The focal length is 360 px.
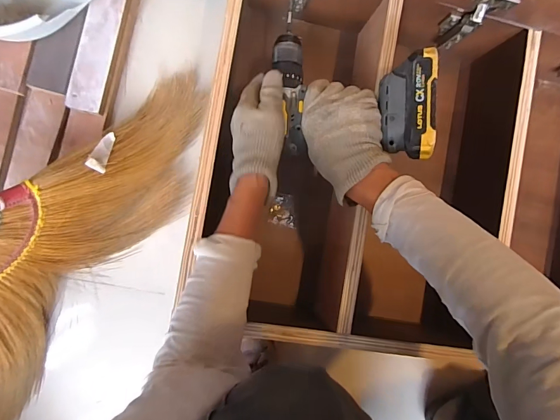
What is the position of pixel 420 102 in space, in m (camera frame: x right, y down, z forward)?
(0.156, -0.118, 0.395)

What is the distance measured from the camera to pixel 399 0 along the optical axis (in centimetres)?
48.1

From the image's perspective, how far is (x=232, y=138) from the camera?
471 millimetres

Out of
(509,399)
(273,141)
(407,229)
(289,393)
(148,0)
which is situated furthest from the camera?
(148,0)

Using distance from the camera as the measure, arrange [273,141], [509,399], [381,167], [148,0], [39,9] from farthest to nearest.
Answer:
[148,0] > [39,9] > [273,141] > [381,167] > [509,399]

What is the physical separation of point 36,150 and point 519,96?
704 mm

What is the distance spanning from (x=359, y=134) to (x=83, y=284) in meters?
0.469

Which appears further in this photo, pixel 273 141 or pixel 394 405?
pixel 394 405

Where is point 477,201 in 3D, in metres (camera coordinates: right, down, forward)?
(0.300, -0.013, 0.539)

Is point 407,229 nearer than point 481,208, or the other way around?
point 407,229

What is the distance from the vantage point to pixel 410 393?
2.067 ft

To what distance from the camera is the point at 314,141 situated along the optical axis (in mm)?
427

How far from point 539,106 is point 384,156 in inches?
18.42

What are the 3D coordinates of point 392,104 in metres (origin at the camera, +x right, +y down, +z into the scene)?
(0.129, -0.121, 0.409)

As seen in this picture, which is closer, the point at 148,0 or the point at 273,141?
the point at 273,141

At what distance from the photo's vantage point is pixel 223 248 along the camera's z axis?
394 millimetres

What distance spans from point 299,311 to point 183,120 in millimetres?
358

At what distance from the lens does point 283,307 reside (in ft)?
2.077

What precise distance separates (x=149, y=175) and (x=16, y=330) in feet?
0.928

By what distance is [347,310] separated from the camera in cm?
46.6

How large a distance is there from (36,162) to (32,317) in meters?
0.225

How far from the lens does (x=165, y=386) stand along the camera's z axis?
0.969 feet

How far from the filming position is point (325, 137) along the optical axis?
417 mm
